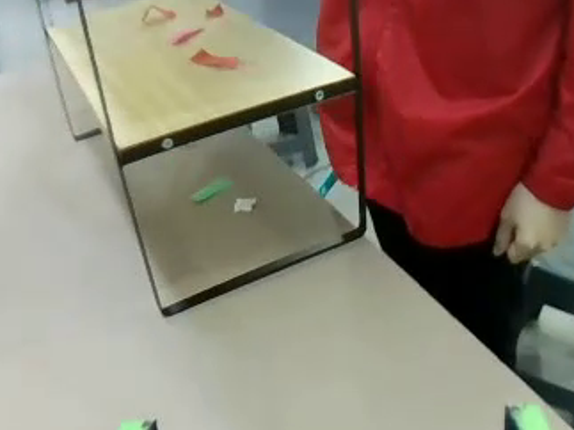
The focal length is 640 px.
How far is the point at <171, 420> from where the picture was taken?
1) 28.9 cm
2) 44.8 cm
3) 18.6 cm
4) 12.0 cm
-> 2
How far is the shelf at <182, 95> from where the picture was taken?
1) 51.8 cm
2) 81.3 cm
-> 1
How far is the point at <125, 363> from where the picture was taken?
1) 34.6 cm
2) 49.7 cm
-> 2
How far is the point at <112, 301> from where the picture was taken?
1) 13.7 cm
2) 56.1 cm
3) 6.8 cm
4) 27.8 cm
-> 2
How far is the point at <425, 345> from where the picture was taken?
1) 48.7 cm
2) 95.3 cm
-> 1
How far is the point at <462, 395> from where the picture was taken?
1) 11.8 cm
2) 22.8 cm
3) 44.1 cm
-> 3
